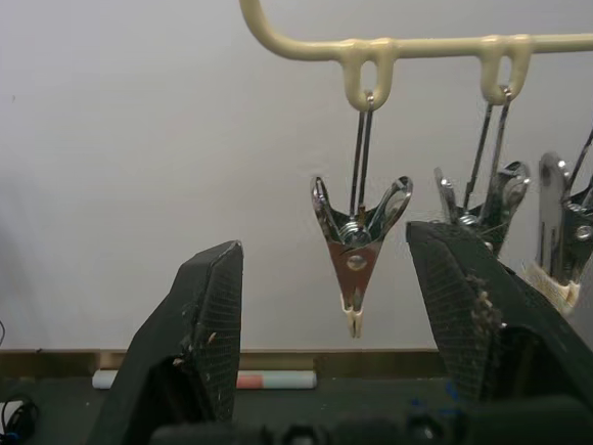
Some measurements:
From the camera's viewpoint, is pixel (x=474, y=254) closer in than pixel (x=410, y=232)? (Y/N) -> Y
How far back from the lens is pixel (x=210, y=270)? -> 3.2 inches
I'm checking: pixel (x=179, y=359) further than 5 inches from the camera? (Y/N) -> N
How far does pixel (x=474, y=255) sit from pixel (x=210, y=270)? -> 2.1 inches
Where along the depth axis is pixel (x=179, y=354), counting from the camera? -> 2.5 inches
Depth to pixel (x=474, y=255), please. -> 3.1 inches
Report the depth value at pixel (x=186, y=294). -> 3.0 inches
